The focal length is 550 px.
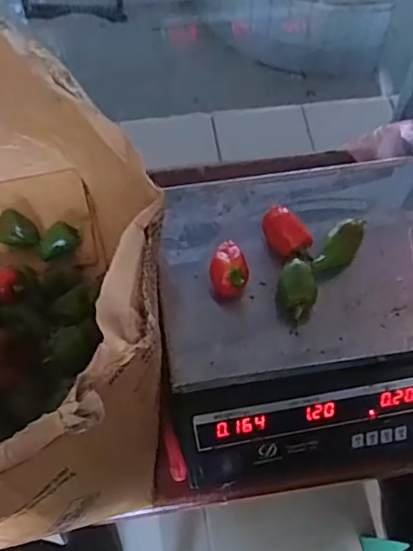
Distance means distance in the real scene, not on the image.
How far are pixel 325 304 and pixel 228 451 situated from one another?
181 millimetres

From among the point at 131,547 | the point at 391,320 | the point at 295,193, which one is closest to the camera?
the point at 391,320

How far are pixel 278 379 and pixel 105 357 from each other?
19.5 centimetres

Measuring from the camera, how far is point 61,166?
0.745 metres

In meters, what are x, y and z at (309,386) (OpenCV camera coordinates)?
(0.103, 0.110, 0.526)

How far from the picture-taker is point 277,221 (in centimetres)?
55.3

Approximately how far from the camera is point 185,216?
60.4cm

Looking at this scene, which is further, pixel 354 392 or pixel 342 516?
pixel 342 516

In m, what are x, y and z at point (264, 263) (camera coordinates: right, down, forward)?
(0.062, -0.010, 0.572)

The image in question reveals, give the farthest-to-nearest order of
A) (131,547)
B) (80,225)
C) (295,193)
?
(131,547) → (80,225) → (295,193)

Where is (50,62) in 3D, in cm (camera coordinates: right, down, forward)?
(-14.0, -19.1, 54.4)

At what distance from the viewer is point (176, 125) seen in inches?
50.40

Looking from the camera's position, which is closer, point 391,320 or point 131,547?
point 391,320

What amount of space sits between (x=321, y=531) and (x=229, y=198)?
2.125 ft

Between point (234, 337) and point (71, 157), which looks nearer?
point (234, 337)

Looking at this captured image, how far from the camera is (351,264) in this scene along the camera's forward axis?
0.570 meters

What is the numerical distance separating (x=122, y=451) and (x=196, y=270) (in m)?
0.199

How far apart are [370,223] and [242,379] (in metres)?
0.221

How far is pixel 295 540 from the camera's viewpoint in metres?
0.921

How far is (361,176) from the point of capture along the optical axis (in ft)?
2.028

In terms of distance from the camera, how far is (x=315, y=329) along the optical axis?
53.6cm

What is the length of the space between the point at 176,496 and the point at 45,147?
1.475 feet

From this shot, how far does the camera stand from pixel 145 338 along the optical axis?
1.426 feet
